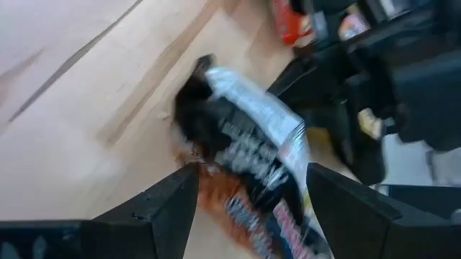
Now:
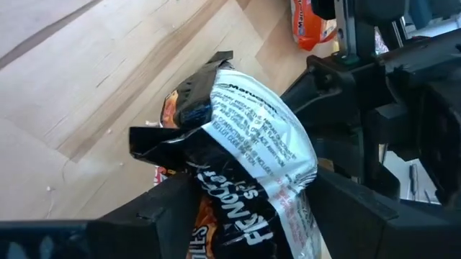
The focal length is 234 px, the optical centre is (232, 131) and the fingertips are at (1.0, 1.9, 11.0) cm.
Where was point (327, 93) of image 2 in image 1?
[307, 70]
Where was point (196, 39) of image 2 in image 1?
[192, 45]
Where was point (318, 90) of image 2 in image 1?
[301, 71]
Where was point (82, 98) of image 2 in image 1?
[107, 102]
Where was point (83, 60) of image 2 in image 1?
[106, 71]
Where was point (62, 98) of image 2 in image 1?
[93, 103]
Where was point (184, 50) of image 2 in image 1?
[183, 55]
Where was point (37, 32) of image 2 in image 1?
[72, 56]
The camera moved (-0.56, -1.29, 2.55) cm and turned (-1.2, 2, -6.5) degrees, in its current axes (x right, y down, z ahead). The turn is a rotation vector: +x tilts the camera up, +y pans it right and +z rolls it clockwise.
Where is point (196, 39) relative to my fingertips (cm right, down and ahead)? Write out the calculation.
In image 1: (192, 45)
Lens distortion: small
With the camera's turn undone = (192, 45) rotated by (1.2, -2, 6.5) degrees = (194, 34)
Disparity in y = 34 - 39 = -5 px, too small to triangulate
Depth: about 14.8 cm
Right of the camera = (x - centre x) * depth / focal length = (196 - 232) * 14.8 / 234 = -2.3 cm
Down from the camera = (y - centre y) * depth / focal length = (39 - 131) * 14.8 / 234 = -5.8 cm
Offset = (right, down, depth) - fingertips = (-2.3, -5.8, 14.8) - (1.0, 1.9, 11.0) = (-3.3, -7.7, 3.8) cm
Would the fingertips close on that exact spot? no
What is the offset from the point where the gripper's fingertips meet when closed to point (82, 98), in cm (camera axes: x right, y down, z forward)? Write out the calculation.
In image 1: (107, 102)
Lens distortion: small
With the camera's turn undone = (107, 102) rotated by (1.2, -2, 6.5) degrees = (100, 82)
Disparity in x = 100 - 82 = 18 px
Pixels from centre = 100 - 232 = -132 px
Depth = (focal length * move right - pixels from centre * move ahead) / disparity = (234 * (-0.56) - (-132) * 2.55) / 18 = (-131.04 - (-336.6)) / 18 = 205.56 / 18 = 11.4 cm
Right of the camera = (x - centre x) * depth / focal length = (82 - 232) * 11.4 / 234 = -7.3 cm
Down from the camera = (y - centre y) * depth / focal length = (98 - 131) * 11.4 / 234 = -1.6 cm
Offset = (right, down, depth) - fingertips = (-7.3, -1.6, 11.4) - (1.0, 1.9, 11.0) = (-8.3, -3.5, 0.4) cm
Would the fingertips close on that exact spot? no
